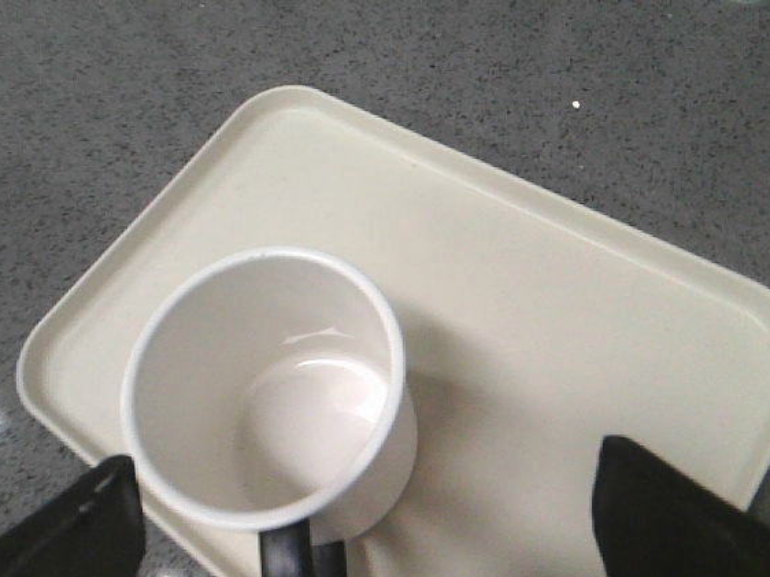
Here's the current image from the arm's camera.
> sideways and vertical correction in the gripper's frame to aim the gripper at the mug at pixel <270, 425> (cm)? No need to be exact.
left by 5, down by 8
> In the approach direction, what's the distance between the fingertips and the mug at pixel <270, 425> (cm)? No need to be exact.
17
